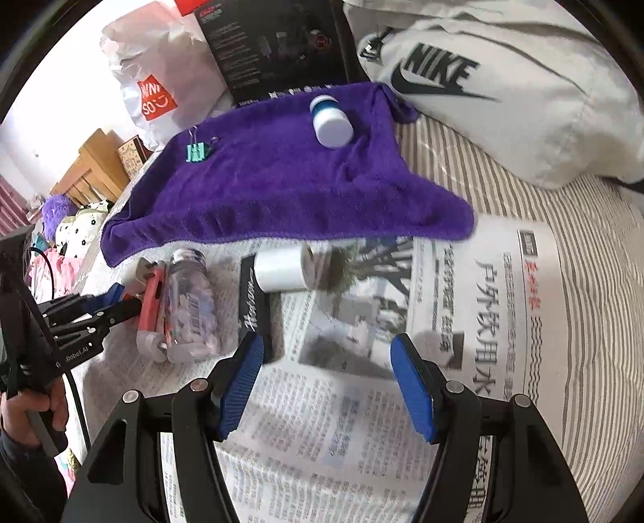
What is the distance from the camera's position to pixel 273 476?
0.316 feet

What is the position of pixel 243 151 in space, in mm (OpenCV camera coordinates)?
(-104, -153, 268)

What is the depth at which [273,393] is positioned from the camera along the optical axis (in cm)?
13.4

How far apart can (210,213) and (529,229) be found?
245 millimetres

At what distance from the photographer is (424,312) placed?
0.139m

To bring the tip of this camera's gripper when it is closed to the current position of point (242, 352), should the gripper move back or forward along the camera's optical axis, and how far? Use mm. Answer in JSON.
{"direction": "back", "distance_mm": 35}

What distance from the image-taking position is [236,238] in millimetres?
197

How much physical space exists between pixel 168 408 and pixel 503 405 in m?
0.116

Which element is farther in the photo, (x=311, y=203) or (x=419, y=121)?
(x=419, y=121)

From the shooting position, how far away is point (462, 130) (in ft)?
0.651

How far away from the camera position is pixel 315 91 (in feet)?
0.829

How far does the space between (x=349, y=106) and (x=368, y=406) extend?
30.8 centimetres

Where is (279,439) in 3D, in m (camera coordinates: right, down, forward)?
(-0.027, 0.093, 0.115)

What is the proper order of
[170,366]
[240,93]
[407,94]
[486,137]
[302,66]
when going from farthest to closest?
[240,93] → [302,66] → [407,94] → [486,137] → [170,366]

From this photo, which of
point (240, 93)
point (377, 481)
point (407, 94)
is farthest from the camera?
point (240, 93)

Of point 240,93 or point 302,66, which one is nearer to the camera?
point 302,66

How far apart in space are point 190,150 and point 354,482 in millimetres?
402

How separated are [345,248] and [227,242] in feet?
0.340

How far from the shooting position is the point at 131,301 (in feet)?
0.587

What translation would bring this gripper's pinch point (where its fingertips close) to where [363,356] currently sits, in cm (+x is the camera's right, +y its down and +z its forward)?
(1.9, 1.1, 0.6)

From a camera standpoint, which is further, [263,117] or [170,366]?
[263,117]

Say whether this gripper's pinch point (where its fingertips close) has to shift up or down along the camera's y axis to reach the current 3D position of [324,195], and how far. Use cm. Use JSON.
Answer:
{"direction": "up", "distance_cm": 8.7}

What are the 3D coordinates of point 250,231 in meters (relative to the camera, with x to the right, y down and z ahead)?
(-0.061, -0.034, 0.188)

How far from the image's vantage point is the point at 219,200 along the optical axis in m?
0.173

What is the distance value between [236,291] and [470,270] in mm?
165

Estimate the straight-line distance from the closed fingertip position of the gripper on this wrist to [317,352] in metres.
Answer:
0.018

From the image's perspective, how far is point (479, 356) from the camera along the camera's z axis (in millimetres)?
117
